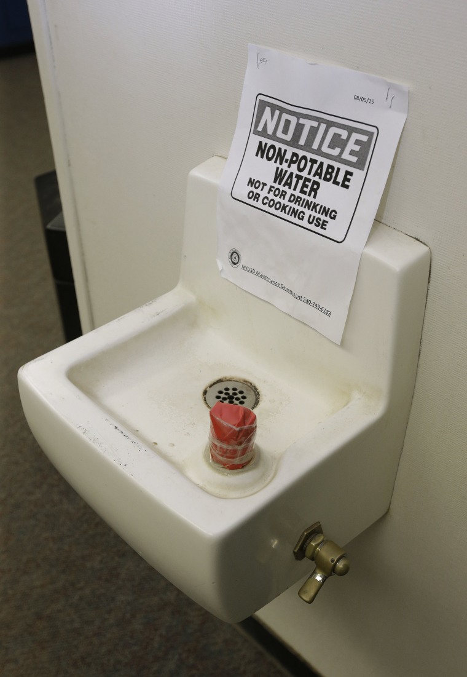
Question: The paper notice sign @ (305, 182), length end to end? Reply in plain English.
Answer: That's around 24.9 cm.

Question: Does the tape wrapped spout @ (231, 435) measure less than 3 cm from side to side?
Answer: no

Question: The metal drain grate @ (231, 393), length end to end? Reply in plain English.
Answer: It comes to about 6.1 cm.

